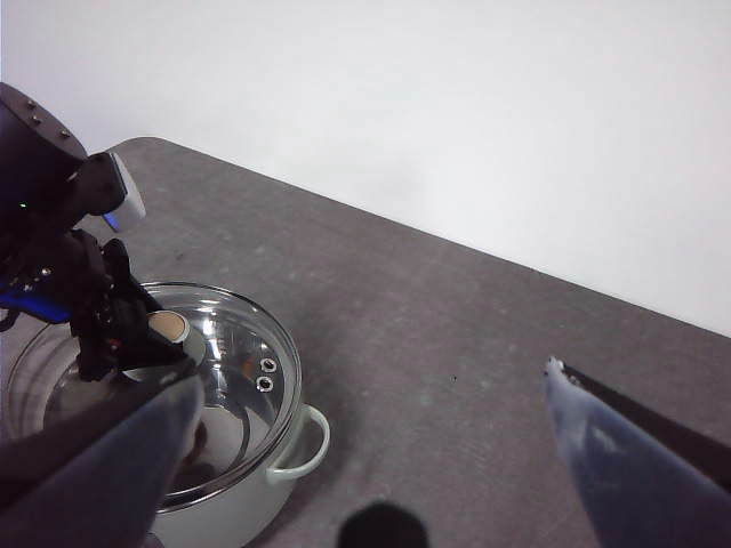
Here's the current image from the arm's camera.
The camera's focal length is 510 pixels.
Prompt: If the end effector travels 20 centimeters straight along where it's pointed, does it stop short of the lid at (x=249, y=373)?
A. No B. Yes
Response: B

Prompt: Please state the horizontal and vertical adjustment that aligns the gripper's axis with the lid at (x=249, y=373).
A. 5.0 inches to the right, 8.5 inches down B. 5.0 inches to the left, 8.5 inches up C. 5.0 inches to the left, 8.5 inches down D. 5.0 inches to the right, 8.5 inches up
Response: C

